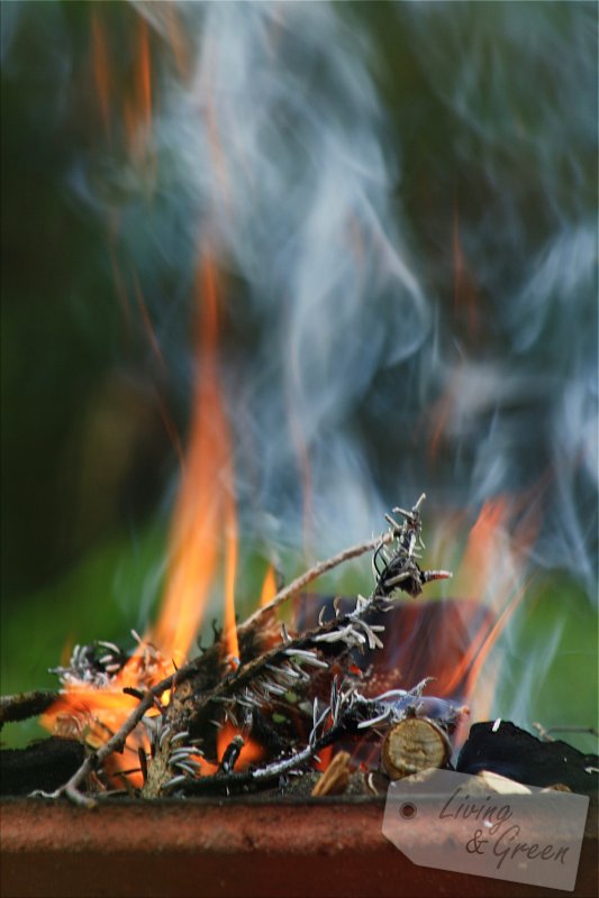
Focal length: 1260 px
The true length of the thin stick at pixel 192,668, not its pixel size, is 171 mm.
The true length of the bundle of twigs at pixel 264,687, not its pixel size, is 182 mm.
The true width of the small wood chip at pixel 414,748 is 26 mm.
